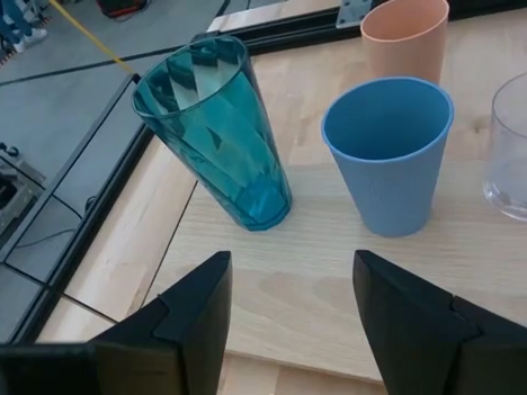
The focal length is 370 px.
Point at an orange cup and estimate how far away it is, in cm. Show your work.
Pixel: (404, 27)
Edge pixels: (362, 33), (445, 42)
Size in pixels = sqrt((445 - 362)^2 + (42 - 33)^2) = 83 px
True size: about 7.8 cm
Distance from the camera = focal length * true size / size in pixels = 370 * 7.8 / 83 = 34.8 cm
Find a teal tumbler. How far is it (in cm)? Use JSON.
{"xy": [221, 135], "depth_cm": 25.1}
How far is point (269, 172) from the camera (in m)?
0.303
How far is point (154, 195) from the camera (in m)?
0.508
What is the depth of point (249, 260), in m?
0.333
